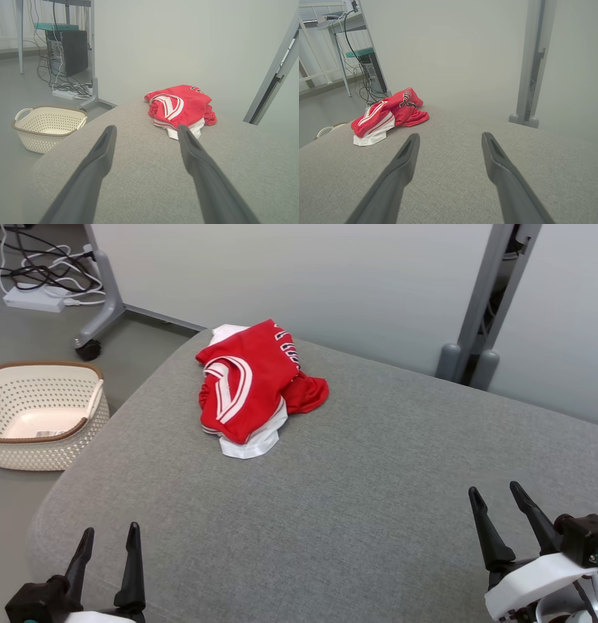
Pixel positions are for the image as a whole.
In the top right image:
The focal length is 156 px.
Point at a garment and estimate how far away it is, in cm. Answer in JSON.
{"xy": [383, 119], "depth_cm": 38.6}
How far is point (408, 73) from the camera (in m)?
0.988
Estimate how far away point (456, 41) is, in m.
0.677
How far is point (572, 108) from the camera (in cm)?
52.7
